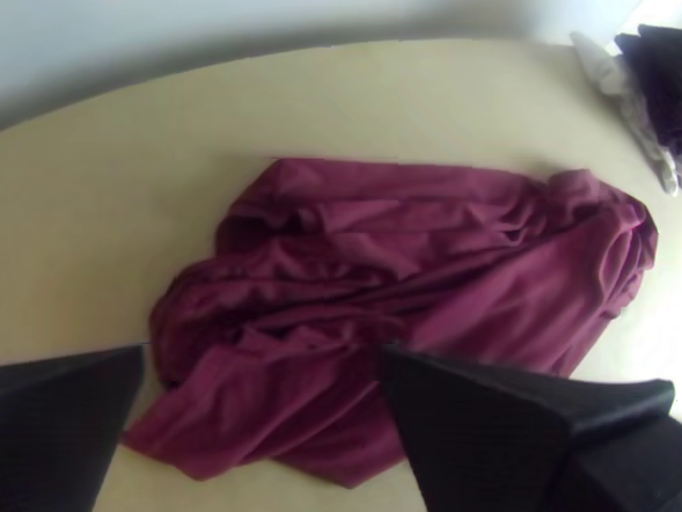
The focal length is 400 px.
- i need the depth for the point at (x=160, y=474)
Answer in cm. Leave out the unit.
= 24.6
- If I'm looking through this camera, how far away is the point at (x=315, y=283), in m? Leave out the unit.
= 0.293
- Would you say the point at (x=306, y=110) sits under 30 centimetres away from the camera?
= No.
